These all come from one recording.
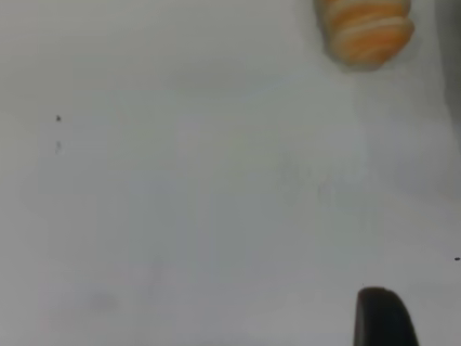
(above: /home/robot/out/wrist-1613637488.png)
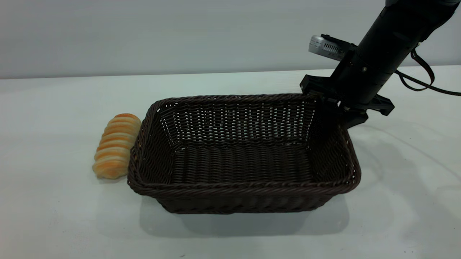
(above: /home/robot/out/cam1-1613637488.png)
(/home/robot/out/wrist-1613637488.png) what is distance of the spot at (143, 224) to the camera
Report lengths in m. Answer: 0.466 meters
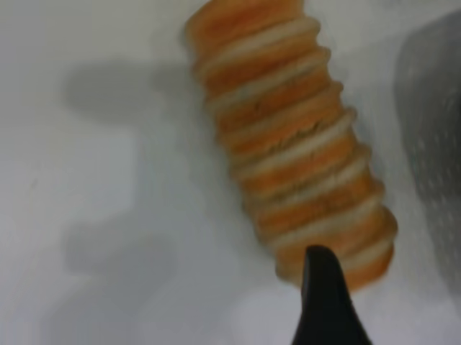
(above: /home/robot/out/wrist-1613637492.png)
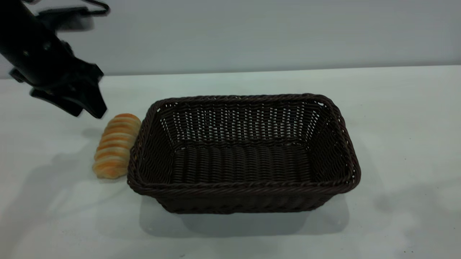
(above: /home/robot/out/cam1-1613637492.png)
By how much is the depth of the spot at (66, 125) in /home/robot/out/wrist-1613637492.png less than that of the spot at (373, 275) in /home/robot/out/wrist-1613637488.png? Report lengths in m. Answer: 0.241 meters
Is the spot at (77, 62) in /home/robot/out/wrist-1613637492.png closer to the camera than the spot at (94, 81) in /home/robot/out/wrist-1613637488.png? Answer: yes
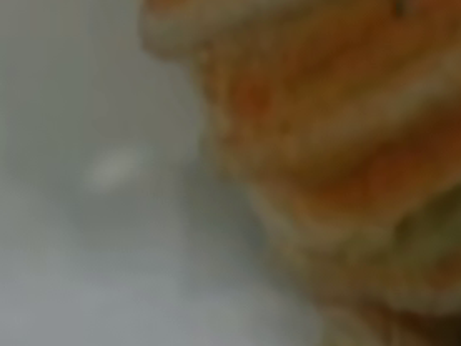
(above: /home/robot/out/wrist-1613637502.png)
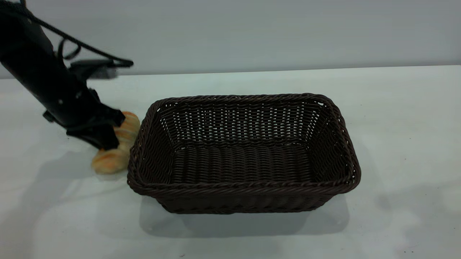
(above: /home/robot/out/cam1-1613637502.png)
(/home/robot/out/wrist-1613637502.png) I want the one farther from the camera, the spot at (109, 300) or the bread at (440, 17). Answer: the spot at (109, 300)
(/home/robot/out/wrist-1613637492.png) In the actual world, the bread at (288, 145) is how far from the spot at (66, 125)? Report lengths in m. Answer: 0.111 meters
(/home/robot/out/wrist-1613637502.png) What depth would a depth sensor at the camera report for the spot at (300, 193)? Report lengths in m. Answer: 0.113 meters
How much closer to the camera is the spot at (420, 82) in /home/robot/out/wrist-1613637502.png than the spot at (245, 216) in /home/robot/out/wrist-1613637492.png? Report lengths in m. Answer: 0.135 meters
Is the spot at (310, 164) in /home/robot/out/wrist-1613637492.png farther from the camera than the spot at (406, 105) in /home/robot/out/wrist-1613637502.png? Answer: yes
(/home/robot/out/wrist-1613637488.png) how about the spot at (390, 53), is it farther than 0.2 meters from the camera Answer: yes
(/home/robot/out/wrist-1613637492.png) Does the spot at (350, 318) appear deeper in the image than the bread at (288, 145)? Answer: no
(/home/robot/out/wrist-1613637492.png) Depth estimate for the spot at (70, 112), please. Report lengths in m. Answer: 0.221 meters
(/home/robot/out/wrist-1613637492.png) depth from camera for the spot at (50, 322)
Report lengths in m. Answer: 0.230 meters
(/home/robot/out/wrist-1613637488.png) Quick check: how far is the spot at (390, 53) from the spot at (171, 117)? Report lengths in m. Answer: 0.165 meters
